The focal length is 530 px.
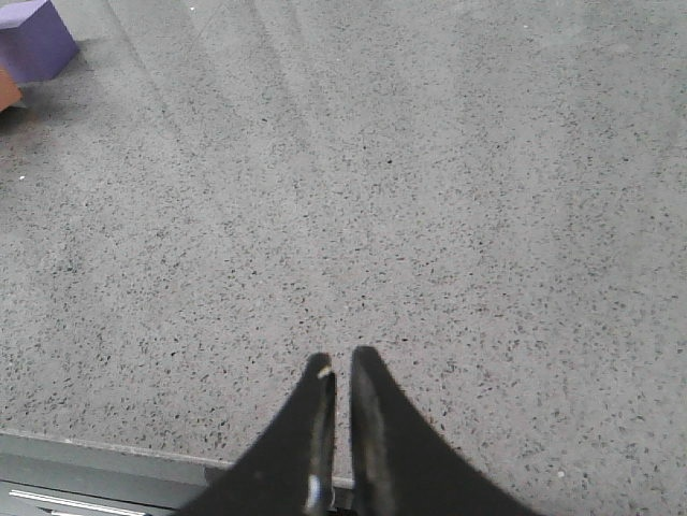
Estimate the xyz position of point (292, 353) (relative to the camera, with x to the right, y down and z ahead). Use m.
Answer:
(-0.026, 0.058, 0.287)

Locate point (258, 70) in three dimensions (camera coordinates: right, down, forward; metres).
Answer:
(-0.077, -0.164, 0.499)

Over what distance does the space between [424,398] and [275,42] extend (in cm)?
40.1

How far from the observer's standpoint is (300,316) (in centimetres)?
30.2

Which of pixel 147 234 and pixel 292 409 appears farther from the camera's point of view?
pixel 147 234

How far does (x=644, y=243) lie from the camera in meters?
0.288

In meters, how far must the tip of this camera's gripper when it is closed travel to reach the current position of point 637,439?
0.171

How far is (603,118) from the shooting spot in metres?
0.360

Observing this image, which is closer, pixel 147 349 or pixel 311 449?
pixel 311 449

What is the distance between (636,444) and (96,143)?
1.483ft

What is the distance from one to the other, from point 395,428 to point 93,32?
27.03 inches

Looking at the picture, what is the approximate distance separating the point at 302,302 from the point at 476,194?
13.1 cm

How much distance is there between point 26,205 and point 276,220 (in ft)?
0.717

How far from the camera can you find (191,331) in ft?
1.018

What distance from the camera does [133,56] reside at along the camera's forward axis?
0.568m

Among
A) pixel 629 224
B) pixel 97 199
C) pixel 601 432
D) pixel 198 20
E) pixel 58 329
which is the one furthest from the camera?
pixel 198 20

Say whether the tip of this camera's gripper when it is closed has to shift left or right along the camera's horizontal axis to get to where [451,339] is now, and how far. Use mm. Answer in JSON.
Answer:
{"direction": "right", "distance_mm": 54}

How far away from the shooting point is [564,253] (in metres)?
0.294

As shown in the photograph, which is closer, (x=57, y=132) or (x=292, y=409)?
(x=292, y=409)

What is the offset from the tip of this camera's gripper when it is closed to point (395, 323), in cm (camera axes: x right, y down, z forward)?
(2.7, 1.0, 17.0)

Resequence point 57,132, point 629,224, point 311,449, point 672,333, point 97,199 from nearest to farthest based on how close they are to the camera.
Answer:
point 311,449, point 672,333, point 629,224, point 97,199, point 57,132

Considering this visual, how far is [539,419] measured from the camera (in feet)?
0.782

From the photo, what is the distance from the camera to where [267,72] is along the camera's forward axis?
1.614 feet

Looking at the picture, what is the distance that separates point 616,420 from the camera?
0.760ft

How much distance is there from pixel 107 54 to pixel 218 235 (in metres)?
0.349

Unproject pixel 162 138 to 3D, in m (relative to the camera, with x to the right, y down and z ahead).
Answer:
(-0.152, -0.092, 0.454)

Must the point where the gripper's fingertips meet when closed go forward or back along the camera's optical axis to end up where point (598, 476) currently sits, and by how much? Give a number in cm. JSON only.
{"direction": "forward", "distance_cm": 10.2}
